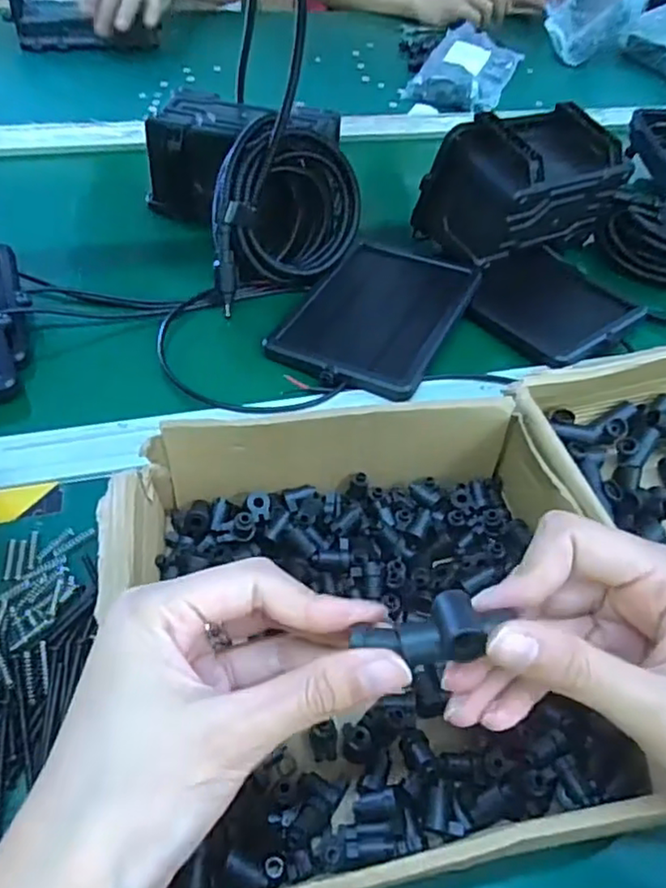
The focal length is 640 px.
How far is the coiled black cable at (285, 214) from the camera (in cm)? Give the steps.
Opposite edges: (275, 113), (275, 286)
Physical size: about 13.5 cm
Apparent size = 286 - 113 = 173 px
Depth = focal length * physical size / apparent size = 640 * 13.5 / 173 = 49.9 cm
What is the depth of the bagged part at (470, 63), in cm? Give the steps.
Opposite edges: (485, 33), (439, 111)
Physical size: about 11.9 cm
Apparent size = sqrt((485 - 439)^2 + (111 - 33)^2) = 91 px
Depth = focal length * physical size / apparent size = 640 * 11.9 / 91 = 83.7 cm
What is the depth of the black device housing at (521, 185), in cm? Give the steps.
Opposite edges: (411, 224), (629, 160)
Physical size: about 19.5 cm
Apparent size = sqrt((629 - 411)^2 + (224 - 160)^2) = 227 px
Depth = focal length * physical size / apparent size = 640 * 19.5 / 227 = 55.0 cm
